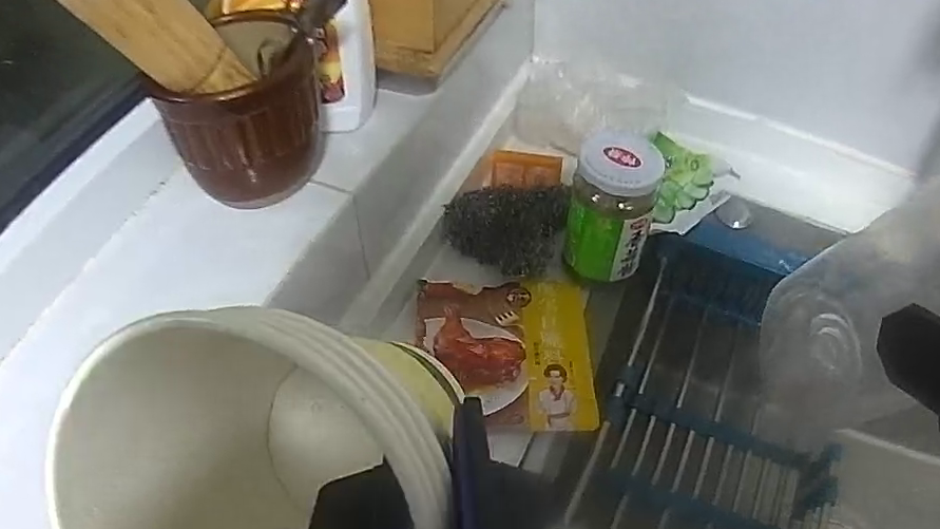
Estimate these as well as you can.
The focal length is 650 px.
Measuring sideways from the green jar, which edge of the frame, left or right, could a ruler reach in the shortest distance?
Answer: Right
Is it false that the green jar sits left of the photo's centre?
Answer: Yes
